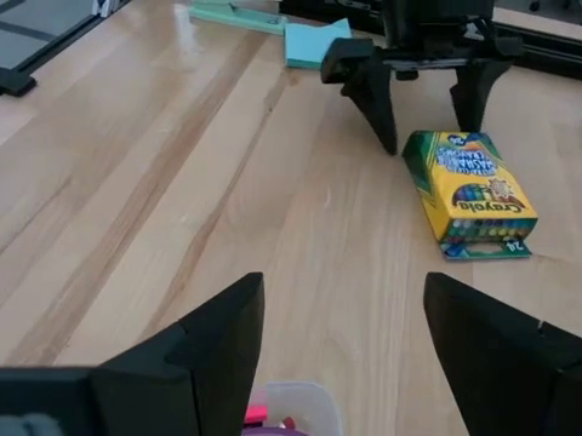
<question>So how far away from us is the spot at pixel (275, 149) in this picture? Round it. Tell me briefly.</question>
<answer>Roughly 34 centimetres from the viewpoint.</answer>
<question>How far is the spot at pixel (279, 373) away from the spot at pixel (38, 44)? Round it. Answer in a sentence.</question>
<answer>They're about 42 centimetres apart.</answer>
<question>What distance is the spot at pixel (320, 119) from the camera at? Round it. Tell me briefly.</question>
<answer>Around 37 centimetres.</answer>
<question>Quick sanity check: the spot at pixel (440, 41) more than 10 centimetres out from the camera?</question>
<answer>Yes</answer>
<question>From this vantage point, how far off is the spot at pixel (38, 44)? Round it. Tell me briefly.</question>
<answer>Depth: 42 centimetres.</answer>
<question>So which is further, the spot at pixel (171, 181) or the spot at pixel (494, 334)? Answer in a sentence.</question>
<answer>The spot at pixel (171, 181) lies farther out.</answer>
